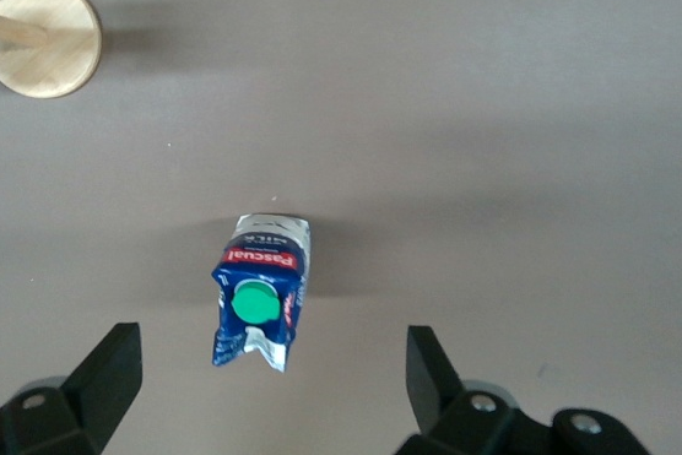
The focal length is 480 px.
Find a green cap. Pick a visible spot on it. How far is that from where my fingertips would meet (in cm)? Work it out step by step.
Where the fingertips would meet: pixel (273, 355), depth ≈ 16.4 cm
Green cap: pixel (256, 304), depth ≈ 34.9 cm
Ahead = object depth - fingertip depth = 34.9 - 16.4 = 18.5 cm
Right of the fingertips ≈ -2.4 cm
Down from the fingertips ≈ 3.3 cm
Straight-line distance = √(ahead² + right² + down²) = √(18.5² + (-2.4)² + 3.3²) = 18.9 cm
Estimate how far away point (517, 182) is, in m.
0.534
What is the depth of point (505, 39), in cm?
50.9
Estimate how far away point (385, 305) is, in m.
0.558
